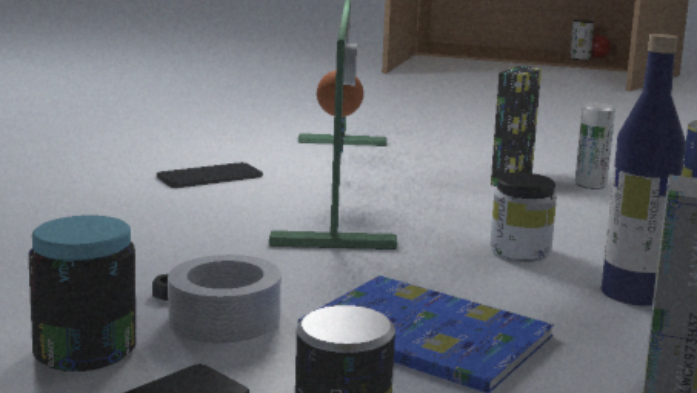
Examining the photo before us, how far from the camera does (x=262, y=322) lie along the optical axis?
937 millimetres

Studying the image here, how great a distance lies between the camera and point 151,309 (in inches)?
39.19

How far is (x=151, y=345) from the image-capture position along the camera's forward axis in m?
0.915

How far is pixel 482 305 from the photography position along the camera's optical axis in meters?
0.988

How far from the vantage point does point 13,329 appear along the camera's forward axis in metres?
0.946

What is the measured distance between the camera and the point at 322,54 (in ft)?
8.906

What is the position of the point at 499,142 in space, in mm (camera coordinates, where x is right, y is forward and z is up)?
(238, 1443, 85)

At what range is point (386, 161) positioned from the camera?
1592mm

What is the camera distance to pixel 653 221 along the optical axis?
3.271ft

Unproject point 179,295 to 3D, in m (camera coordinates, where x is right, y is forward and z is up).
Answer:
(-0.161, 0.926, -0.094)

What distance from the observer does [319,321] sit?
0.713 meters

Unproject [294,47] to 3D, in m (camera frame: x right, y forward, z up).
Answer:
(-0.162, 2.837, 0.456)
